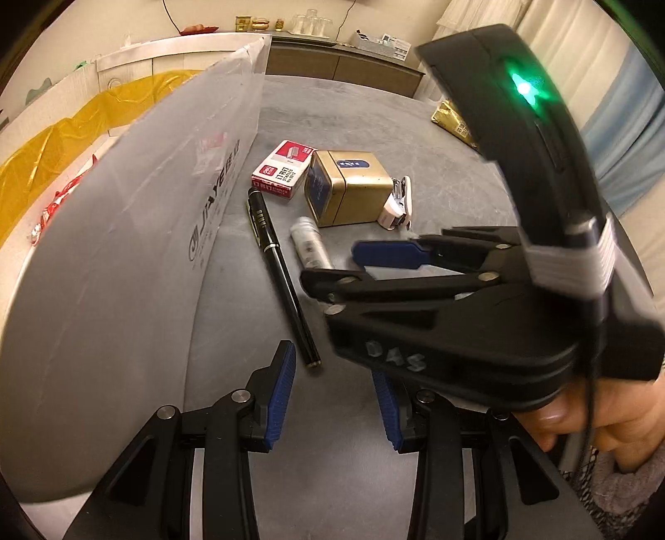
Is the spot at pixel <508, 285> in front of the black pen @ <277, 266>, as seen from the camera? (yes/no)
yes
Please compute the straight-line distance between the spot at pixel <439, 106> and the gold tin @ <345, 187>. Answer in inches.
16.9 inches
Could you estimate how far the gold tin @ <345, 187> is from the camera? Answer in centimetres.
16.4 centimetres
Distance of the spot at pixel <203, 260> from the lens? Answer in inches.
5.6 inches
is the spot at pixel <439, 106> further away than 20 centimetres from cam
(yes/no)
yes
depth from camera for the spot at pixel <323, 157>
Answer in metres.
0.170 metres
